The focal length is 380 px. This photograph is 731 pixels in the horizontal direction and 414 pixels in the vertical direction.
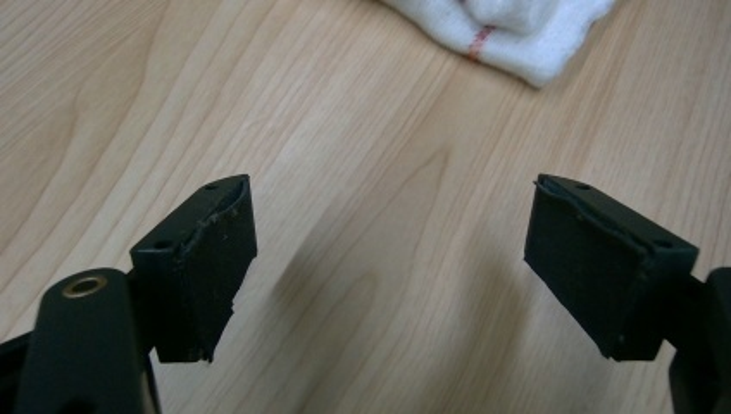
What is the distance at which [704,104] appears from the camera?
0.429ft

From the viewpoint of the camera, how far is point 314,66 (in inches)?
5.63

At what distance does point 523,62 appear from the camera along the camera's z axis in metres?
0.13

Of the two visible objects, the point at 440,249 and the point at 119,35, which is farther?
the point at 119,35

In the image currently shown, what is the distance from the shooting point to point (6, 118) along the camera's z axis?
13.9cm

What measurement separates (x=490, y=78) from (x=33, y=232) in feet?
0.54

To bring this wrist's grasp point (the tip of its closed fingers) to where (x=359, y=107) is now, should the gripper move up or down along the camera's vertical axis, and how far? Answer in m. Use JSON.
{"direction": "up", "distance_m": 0.038}

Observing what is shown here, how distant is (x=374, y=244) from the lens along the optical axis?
0.381 feet

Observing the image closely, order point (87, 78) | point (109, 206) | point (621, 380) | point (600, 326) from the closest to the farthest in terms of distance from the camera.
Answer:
point (600, 326) < point (621, 380) < point (109, 206) < point (87, 78)

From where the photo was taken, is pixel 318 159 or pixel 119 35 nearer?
pixel 318 159

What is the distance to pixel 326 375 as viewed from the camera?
0.337ft

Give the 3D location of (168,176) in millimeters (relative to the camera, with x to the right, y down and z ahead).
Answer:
(-68, -10, 128)

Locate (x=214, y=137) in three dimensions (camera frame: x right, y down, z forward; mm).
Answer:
(-54, -25, 133)

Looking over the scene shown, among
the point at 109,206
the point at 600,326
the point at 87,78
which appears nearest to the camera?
the point at 600,326

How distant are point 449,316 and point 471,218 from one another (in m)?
0.03

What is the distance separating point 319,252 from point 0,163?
12.0 centimetres

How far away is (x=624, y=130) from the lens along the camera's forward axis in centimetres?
12.8

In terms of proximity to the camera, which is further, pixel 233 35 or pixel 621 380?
pixel 233 35

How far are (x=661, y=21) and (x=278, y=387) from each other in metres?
0.19

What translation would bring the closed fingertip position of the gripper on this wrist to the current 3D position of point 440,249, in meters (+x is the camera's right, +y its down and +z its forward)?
(0.013, 0.011, 0.003)

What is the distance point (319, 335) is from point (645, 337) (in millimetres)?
76

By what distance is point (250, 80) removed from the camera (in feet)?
0.47

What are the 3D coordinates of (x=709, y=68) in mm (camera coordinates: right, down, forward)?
(126, -51, 136)

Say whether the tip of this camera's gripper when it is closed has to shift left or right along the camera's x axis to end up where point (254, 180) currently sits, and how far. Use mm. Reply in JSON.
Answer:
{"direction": "left", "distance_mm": 47}

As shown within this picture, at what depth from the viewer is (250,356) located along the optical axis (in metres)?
0.10

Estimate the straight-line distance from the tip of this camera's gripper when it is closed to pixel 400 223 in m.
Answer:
0.008
